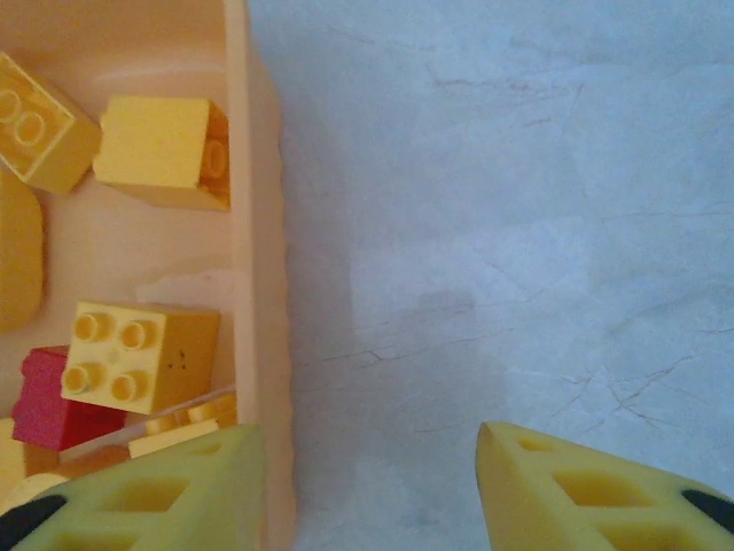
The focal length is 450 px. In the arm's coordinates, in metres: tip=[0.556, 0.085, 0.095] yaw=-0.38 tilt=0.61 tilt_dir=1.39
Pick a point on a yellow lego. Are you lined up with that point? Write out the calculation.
Yellow lego: pixel (164, 154)
Spot straight below the gripper: (395, 398)
Gap right in the image ≈ -0.074 m
Gap up in the image ≈ 0.085 m
Image right, in the arm's axes = (cos(yaw), sin(yaw)) = (cos(-0.38), sin(-0.38)) = (0.929, -0.371)
Image up, in the arm's axes = (-sin(yaw), cos(yaw)) = (0.371, 0.929)
Move = gap right * image right + gap up * image up = -0.074 * (0.929, -0.371) + 0.085 * (0.371, 0.929) = (-0.037, 0.106) m
Goal = tip + move = (0.556, 0.085) + (-0.037, 0.106) = (0.519, 0.191) m
Distance to move = sqrt((-0.037)^2 + 0.106^2) = 0.112 m
Lined up (within 0.02 m)? 0.112 >= 0.02, so no
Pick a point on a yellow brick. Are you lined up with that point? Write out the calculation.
Yellow brick: pixel (49, 140)
Spot straight below the gripper: (395, 398)
Gap right in the image ≈ -0.130 m
Gap up in the image ≈ 0.099 m
Image right, in the arm's axes = (cos(yaw), sin(yaw)) = (cos(-0.38), sin(-0.38)) = (0.929, -0.371)
Image up, in the arm's axes = (-sin(yaw), cos(yaw)) = (0.371, 0.929)
Move = gap right * image right + gap up * image up = -0.130 * (0.929, -0.371) + 0.099 * (0.371, 0.929) = (-0.084, 0.140) m
Goal = tip + move = (0.556, 0.085) + (-0.084, 0.140) = (0.472, 0.225) m
Distance to move = sqrt((-0.084)^2 + 0.140^2) = 0.163 m
Lined up (within 0.02 m)? 0.163 >= 0.02, so no
